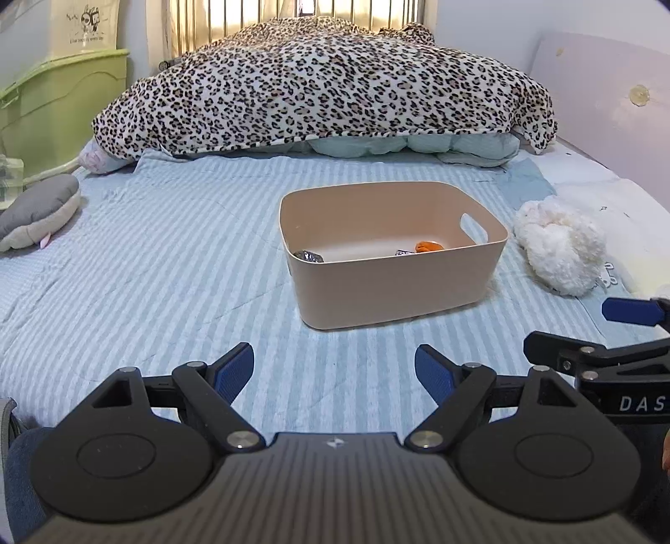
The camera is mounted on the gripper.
Which is farther out, the point at (208, 339) or the point at (122, 154)?
Answer: the point at (122, 154)
What is the true 3D distance from the point at (89, 145) to the point at (187, 38)? No need to be exact.
Answer: ~1247 mm
In this picture, how far from the camera is the point at (225, 93)? No need to be exact.
Answer: ~777 mm
For the point at (187, 38) and the point at (89, 145), how much farther from the camera is the first? No need to be exact.
Answer: ~649 mm
